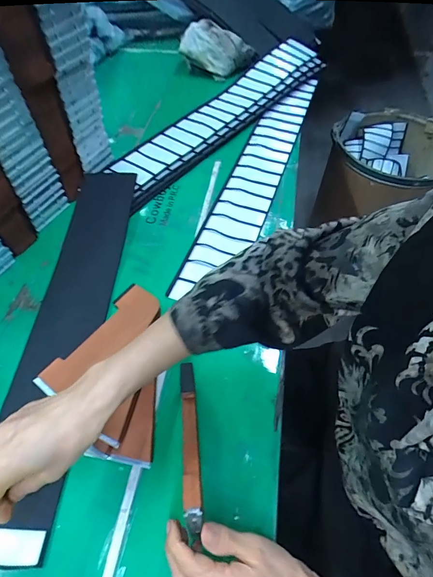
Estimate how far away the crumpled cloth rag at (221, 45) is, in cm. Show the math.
Opposite edges: (186, 27), (249, 64)
Physical size ~ 17.9 cm
Size in the image = sqrt((249 - 186)**2 + (64 - 27)**2) = 73 px
Focal length ~ 340 px
Distance = focal length * physical size / size in the image = 340 * 17.9 / 73 = 83.4 cm
